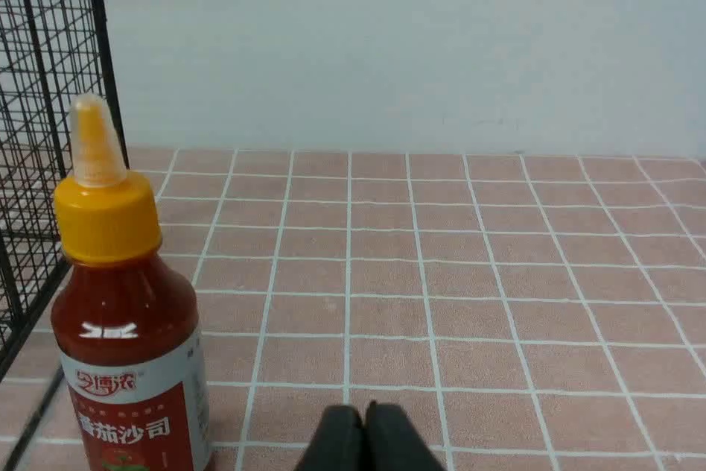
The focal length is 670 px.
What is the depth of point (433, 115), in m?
0.58
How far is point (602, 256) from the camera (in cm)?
46.1
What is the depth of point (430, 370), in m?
0.36
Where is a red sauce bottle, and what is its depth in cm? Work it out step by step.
Position in the image: (124, 317)
Edge pixels: (51, 315), (195, 298)
Size in the image = sqrt((195 - 51)**2 + (315 - 298)**2) = 145 px
Real size ~ 4.9 cm
Distance = focal length * real size / size in the image = 670 * 4.9 / 145 = 22.6 cm
